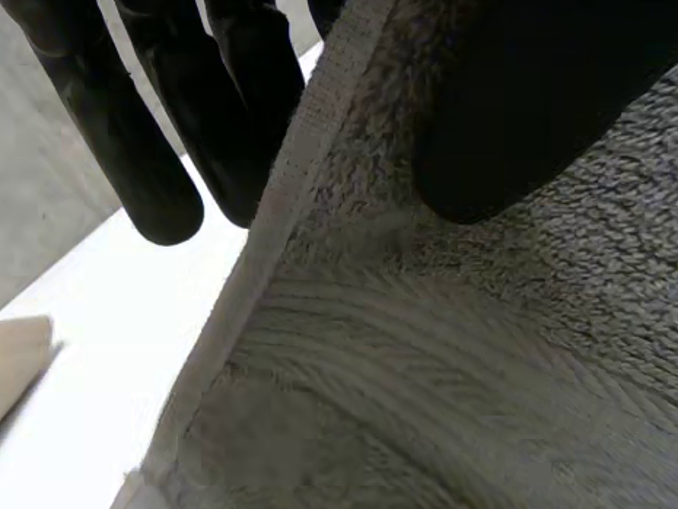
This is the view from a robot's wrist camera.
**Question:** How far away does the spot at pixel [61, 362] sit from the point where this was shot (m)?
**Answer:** 0.300 meters

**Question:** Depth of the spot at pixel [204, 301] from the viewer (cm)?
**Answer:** 26.7 centimeters

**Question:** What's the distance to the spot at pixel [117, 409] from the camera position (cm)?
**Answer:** 23.0 centimeters

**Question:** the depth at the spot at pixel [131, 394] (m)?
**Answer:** 0.233 meters

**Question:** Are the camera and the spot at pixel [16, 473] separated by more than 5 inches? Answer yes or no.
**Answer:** yes

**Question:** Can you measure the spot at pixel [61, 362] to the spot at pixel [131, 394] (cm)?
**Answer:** 9.1 centimeters

